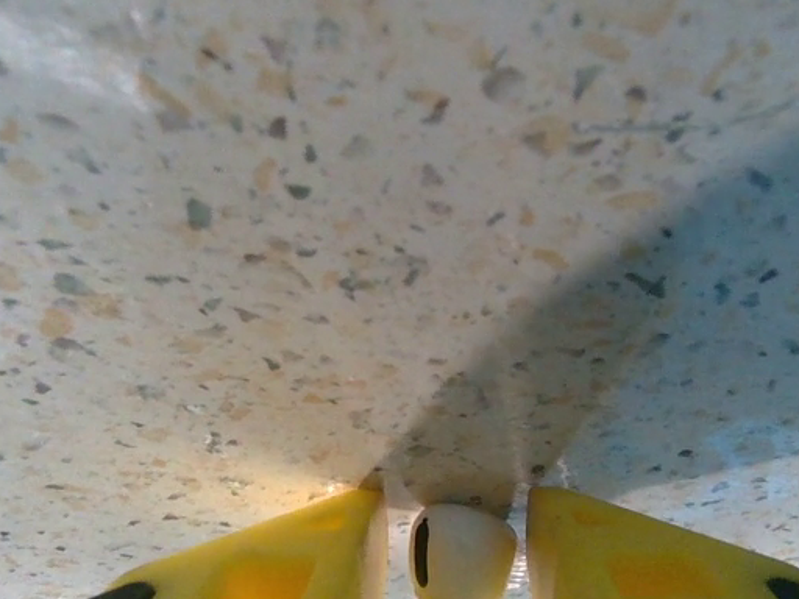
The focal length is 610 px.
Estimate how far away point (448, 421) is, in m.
0.08
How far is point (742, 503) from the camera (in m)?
0.10
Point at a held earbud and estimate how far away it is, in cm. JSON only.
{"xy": [458, 573], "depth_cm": 8.8}
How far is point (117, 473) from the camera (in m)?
0.08
